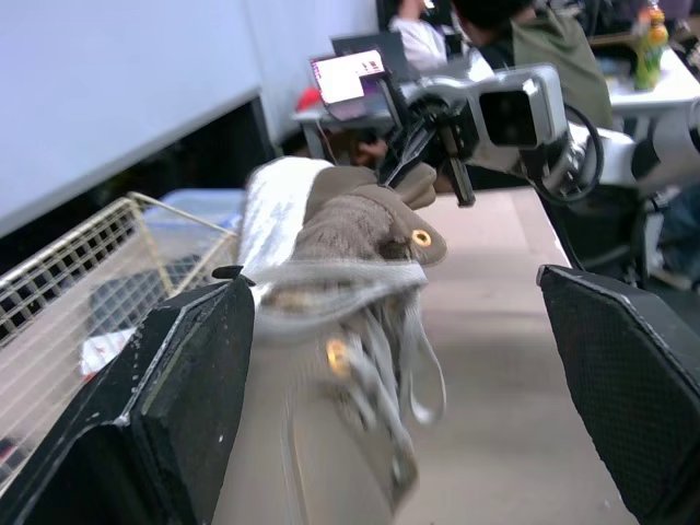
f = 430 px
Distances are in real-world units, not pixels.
The straight-line distance between the spot at pixel (149, 363) and the spot at pixel (636, 184) is 18 inches.
The straight-line distance between the spot at pixel (576, 359) and the spot at pixel (156, 504) is 3 inches.
The straight-line distance between the spot at pixel (680, 119) and the spot at pixel (102, 339) is 25 inches.
